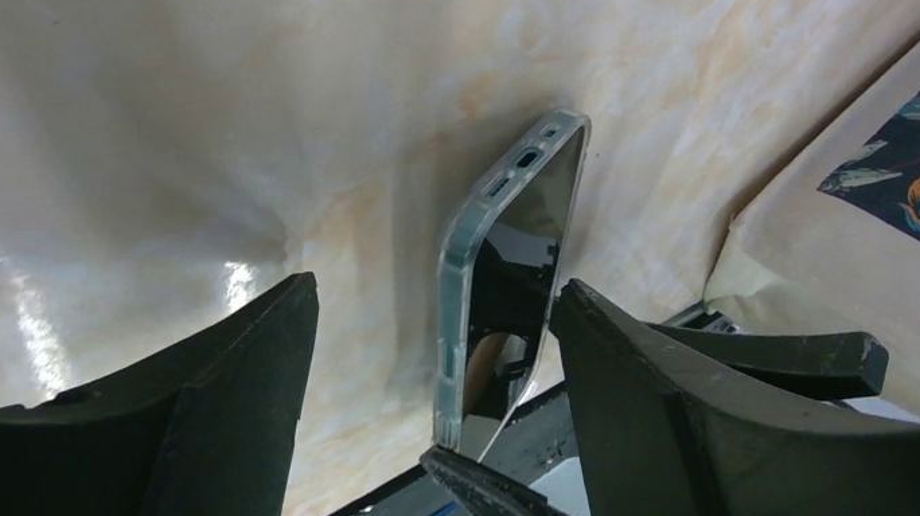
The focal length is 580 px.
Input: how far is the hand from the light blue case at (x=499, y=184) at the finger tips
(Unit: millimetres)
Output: About 34mm from the light blue case.
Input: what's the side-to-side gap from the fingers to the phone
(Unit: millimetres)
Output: 20mm right, approximately.
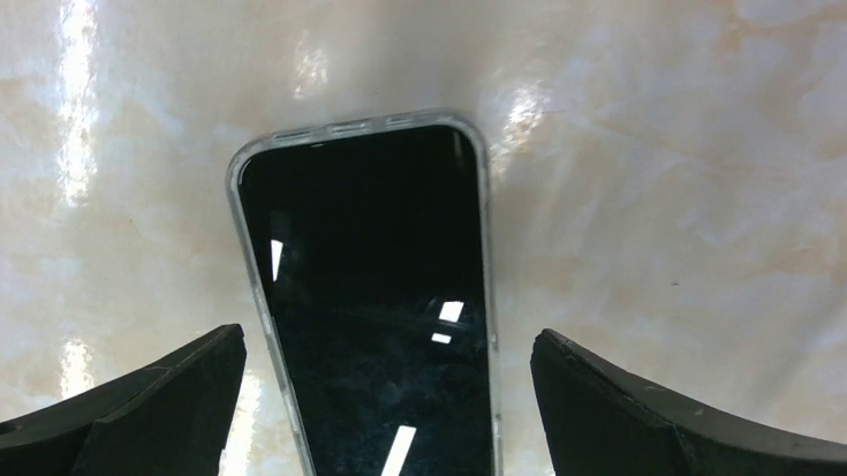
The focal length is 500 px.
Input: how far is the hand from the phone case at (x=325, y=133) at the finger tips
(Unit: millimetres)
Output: About 64mm from the phone case.
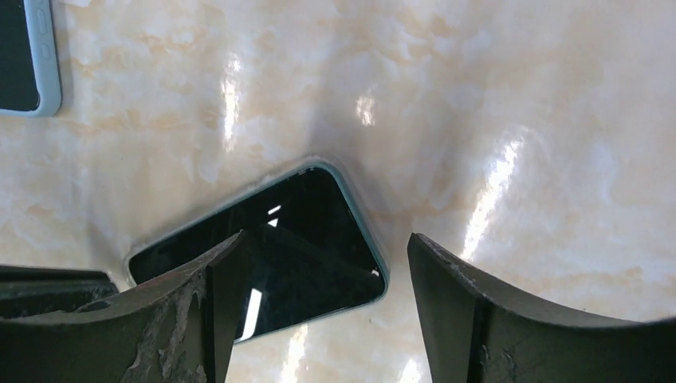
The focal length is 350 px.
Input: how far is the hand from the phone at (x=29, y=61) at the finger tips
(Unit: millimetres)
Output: About 181mm from the phone at (x=29, y=61).
